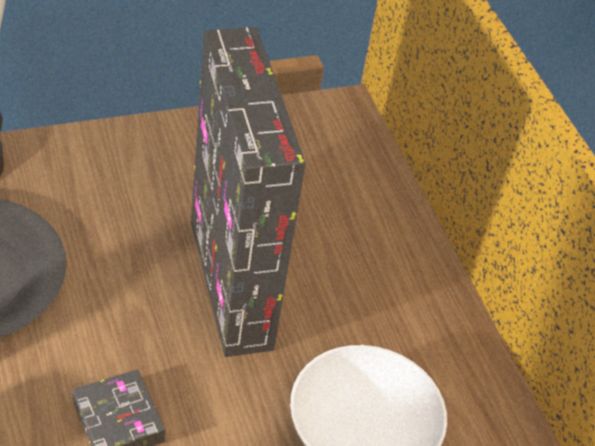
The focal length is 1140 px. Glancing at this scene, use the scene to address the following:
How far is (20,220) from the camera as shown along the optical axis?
1.36m

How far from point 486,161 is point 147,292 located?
0.42 m

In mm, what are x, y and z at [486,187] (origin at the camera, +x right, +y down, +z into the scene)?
(218, -41, 1322)

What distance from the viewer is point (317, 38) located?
2.80 metres

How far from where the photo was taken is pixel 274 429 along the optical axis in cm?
122.2

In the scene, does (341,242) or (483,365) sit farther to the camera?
(341,242)

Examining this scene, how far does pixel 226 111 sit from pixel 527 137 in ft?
1.07

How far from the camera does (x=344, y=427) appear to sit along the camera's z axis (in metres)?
1.23

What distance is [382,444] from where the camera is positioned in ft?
4.00

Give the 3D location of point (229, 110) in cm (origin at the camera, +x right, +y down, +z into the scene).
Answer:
(-6.7, -11.0, 111.3)

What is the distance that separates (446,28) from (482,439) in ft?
1.57

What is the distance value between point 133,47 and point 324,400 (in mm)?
1631

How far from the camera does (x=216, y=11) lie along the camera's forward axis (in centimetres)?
282.9

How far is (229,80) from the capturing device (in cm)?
114.3

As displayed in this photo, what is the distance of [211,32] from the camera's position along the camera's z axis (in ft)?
3.91
